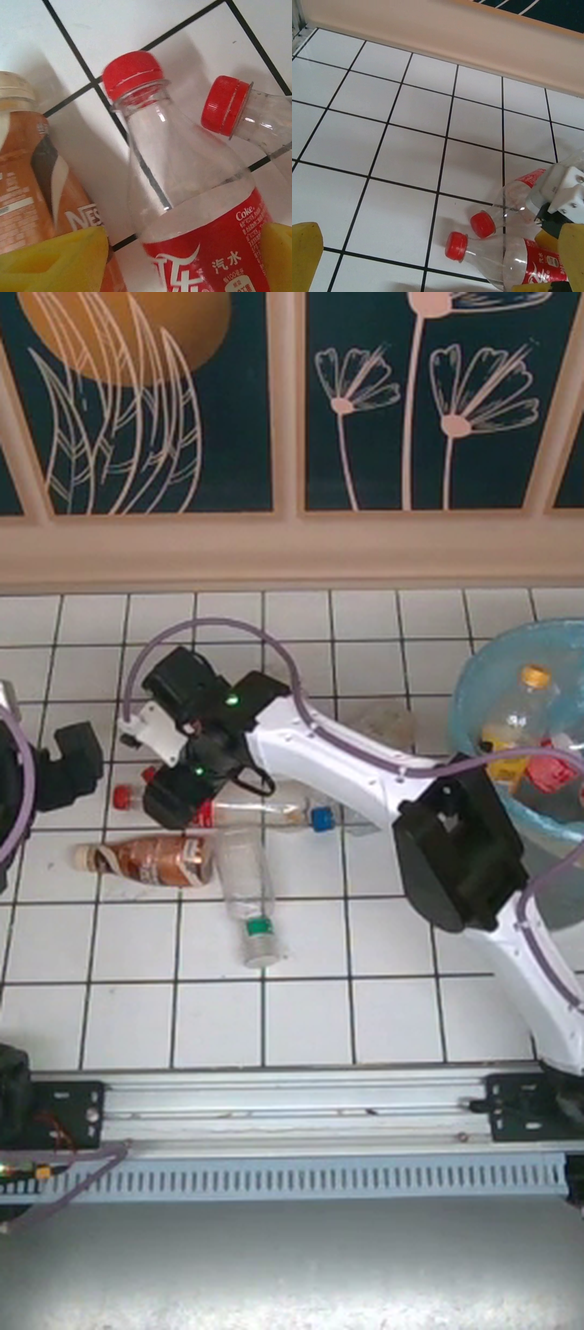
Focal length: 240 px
Query: From the tips of the fingers, how far forward along the approach axis is the brown bottle at (x=19, y=182) in centimeters?
Result: 2.6 cm
Query: Give me the in-plane correction for aiming the gripper at the brown bottle at (x=19, y=182). Answer in centimeters.
Result: left: 7.8 cm, then up: 0.7 cm
